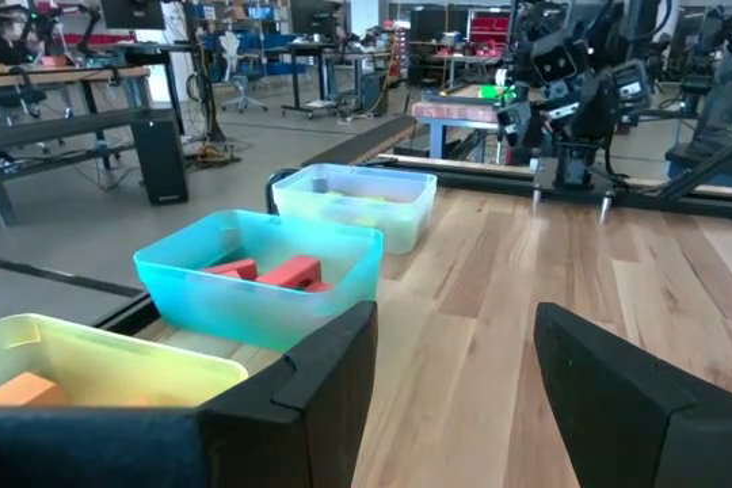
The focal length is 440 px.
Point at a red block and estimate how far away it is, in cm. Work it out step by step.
Position in the image: (296, 273)
Opposite edges: (266, 273), (320, 273)
Size in pixels = 320 - 266 = 54 px
Physical size ≈ 5.0 cm
Depth = focal length * physical size / size in pixels = 440 * 5.0 / 54 = 40.7 cm
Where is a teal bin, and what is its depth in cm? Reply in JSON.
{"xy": [251, 312], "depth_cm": 33.8}
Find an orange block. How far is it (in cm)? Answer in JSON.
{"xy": [29, 391], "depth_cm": 26.6}
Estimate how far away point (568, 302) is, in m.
0.435
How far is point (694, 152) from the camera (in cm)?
226.5
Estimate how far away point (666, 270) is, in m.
0.501
